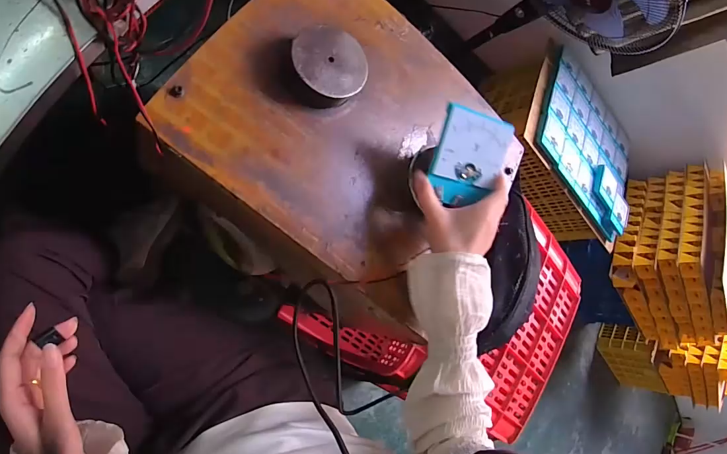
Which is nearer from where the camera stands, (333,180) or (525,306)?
(333,180)

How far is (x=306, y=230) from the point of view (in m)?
0.429

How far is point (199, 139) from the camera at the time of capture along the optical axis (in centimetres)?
38.0

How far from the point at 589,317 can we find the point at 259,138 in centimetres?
180.2

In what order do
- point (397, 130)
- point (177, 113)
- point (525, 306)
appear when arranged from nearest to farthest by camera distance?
point (177, 113) → point (397, 130) → point (525, 306)

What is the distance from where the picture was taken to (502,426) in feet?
2.144

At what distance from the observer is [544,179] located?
124.5cm

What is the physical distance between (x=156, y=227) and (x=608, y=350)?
1987mm

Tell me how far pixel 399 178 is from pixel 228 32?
26.9 cm

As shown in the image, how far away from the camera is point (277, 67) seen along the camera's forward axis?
0.433m

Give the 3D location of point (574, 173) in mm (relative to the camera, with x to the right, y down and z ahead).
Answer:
(629, -161, 1082)

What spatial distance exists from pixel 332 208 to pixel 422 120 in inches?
7.14

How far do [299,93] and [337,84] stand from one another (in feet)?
0.157

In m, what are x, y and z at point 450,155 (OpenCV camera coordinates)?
(0.099, -0.080, 0.442)

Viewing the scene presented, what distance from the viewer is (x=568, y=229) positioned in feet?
4.514

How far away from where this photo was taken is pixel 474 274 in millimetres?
430

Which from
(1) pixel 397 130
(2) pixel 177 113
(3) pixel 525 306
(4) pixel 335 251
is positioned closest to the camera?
(2) pixel 177 113

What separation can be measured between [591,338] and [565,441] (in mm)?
519

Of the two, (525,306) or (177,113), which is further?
(525,306)

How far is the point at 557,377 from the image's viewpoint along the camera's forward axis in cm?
159.8

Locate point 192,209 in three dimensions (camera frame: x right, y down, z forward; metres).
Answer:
(-0.332, -0.037, 0.747)

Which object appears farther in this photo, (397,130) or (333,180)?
(397,130)

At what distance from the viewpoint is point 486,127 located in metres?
0.448
